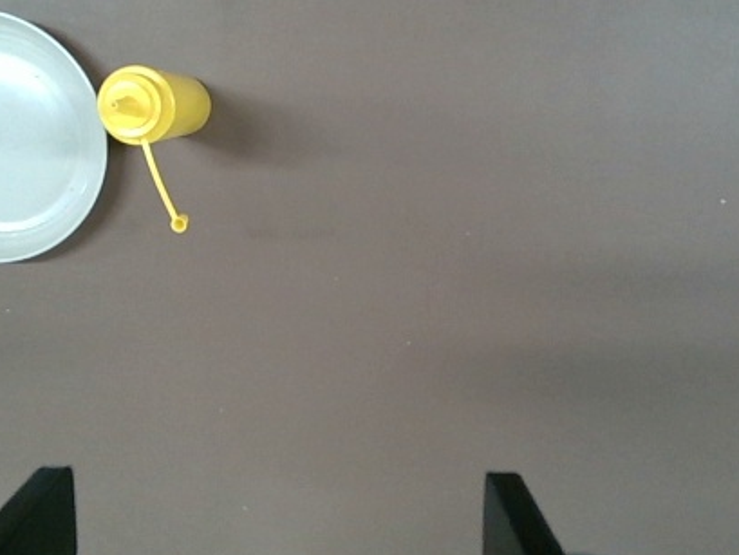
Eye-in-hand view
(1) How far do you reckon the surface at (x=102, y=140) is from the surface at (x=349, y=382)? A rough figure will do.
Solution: 29 centimeters.
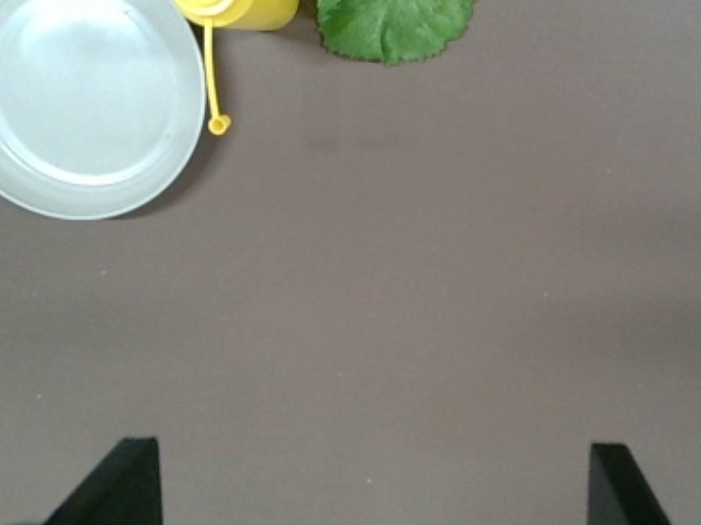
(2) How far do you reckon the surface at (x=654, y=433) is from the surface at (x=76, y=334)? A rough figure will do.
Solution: 47 centimeters.
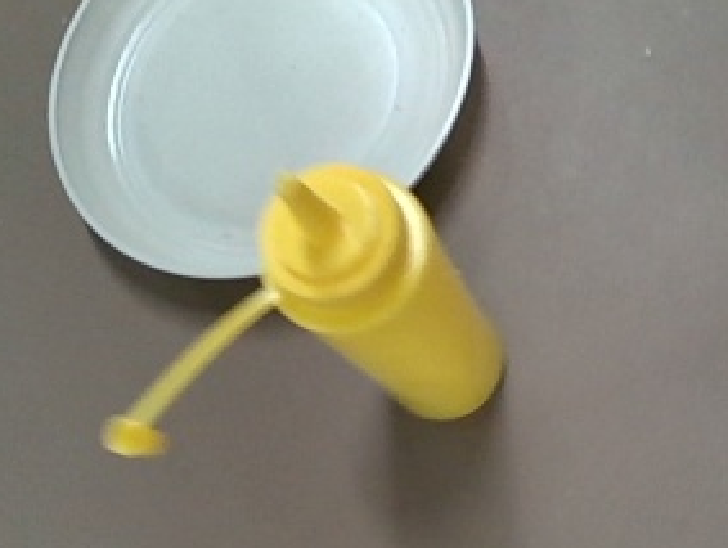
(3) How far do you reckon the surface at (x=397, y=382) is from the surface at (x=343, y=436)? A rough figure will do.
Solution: 8 centimeters.
